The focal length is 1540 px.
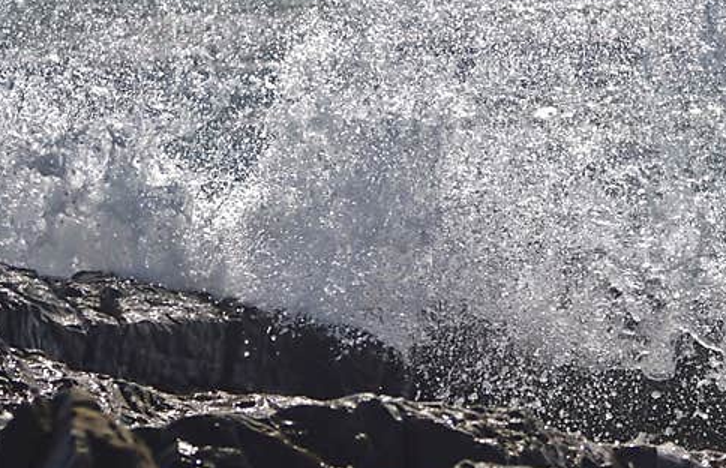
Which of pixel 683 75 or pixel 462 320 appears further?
pixel 683 75

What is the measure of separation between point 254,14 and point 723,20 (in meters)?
17.5

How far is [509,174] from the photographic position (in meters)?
12.1

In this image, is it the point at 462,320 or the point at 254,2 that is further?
the point at 254,2

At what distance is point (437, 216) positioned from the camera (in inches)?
436

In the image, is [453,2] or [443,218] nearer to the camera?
[443,218]

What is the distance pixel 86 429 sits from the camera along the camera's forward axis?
13.4ft

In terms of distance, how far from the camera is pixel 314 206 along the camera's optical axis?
1141cm

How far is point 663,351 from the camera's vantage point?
9.61 metres

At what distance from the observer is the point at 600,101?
19.9 metres

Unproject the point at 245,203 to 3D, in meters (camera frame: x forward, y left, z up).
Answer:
(11.84, 0.90, 0.24)

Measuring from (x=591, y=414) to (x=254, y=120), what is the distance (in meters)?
10.9

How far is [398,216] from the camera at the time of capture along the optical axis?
11.1 meters

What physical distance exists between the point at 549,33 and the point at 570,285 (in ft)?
63.6

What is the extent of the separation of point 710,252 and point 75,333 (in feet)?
16.7

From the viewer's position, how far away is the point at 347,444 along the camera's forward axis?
590cm

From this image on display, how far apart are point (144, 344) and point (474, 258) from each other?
3.00m

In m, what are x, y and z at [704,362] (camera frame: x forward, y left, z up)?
(9.43, -2.11, -0.79)

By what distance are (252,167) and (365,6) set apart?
2.34 metres

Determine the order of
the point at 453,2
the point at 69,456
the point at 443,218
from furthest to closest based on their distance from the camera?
the point at 453,2 > the point at 443,218 > the point at 69,456

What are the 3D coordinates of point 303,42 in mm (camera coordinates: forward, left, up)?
(13674, 528, 1704)

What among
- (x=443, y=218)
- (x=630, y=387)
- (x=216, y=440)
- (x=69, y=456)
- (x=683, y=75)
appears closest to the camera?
(x=69, y=456)

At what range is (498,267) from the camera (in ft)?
35.0
